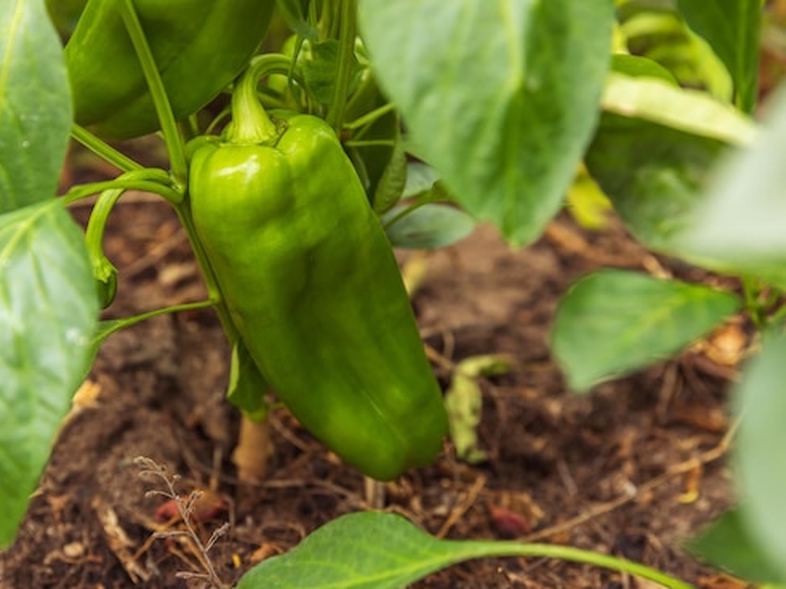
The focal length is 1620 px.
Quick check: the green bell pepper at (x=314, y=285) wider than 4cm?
yes
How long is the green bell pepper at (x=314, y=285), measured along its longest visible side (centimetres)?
14.1
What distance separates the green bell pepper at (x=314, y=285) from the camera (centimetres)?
56.0
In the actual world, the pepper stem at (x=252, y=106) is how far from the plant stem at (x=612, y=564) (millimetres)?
186
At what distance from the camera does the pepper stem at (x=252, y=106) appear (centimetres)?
53.3
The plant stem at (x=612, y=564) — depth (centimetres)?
48.2
